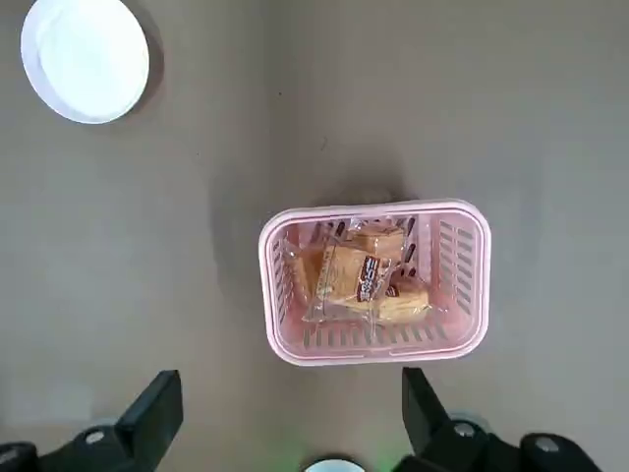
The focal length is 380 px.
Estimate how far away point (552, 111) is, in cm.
55.2
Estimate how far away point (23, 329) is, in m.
0.654
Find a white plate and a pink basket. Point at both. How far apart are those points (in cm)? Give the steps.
White plate: pixel (84, 46), depth ≈ 55.3 cm
Pink basket: pixel (448, 233), depth ≈ 53.0 cm
Difference across the image ≈ 59.3 cm
Depth difference = 55.3 − 53.0 = 2.3 cm
Distance = √(difference across the image² + depth difference²) = √(59.3² + 2.3²) = 59.3 cm
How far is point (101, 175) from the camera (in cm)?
59.4
